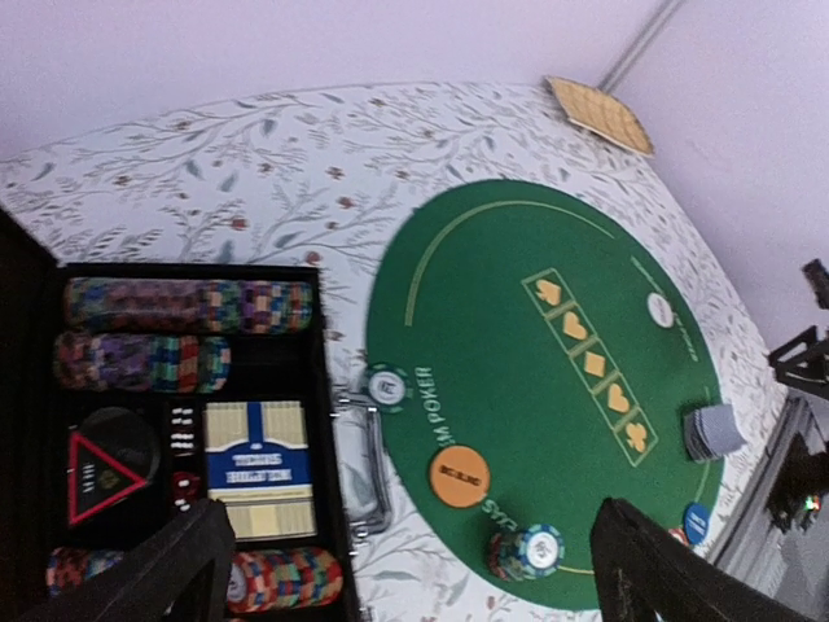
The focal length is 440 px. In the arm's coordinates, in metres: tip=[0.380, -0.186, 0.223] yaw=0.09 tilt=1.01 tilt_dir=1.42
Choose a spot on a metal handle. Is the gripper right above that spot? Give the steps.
Metal handle: at (376, 521)
Going straight down, the gripper lands at: (307, 529)
Error right in the image ≈ 0.051 m
Error up in the image ≈ 0.008 m
Image right, in the arm's axes = (cos(yaw), sin(yaw)) = (cos(0.09), sin(0.09)) = (0.996, 0.090)
Image up, in the arm's axes = (-sin(yaw), cos(yaw)) = (-0.090, 0.996)
Move = error right × image right + error up × image up = 0.051 × (0.996, 0.090) + 0.008 × (-0.090, 0.996) = (0.050, 0.013) m
Goal = tip + move = (0.380, -0.186) + (0.050, 0.013) = (0.430, -0.173) m
Length of the move = √(0.050² + 0.013²) = 0.052 m
Lined up (within 0.02 m)? 0.052 ≥ 0.02, so no
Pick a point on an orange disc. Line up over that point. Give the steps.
Orange disc: at (459, 472)
Going straight down, the gripper lands at: (307, 529)
Error right in the image ≈ 0.116 m
Error up in the image ≈ 0.048 m
Image right, in the arm's axes = (cos(yaw), sin(yaw)) = (cos(0.09), sin(0.09)) = (0.996, 0.090)
Image up, in the arm's axes = (-sin(yaw), cos(yaw)) = (-0.090, 0.996)
Move = error right × image right + error up × image up = 0.116 × (0.996, 0.090) + 0.048 × (-0.090, 0.996) = (0.111, 0.058) m
Goal = tip + move = (0.380, -0.186) + (0.111, 0.058) = (0.491, -0.128) m
Length of the move = √(0.111² + 0.058²) = 0.125 m
Lined up to begin with (within 0.02 m)? 0.125 ≥ 0.02, so no
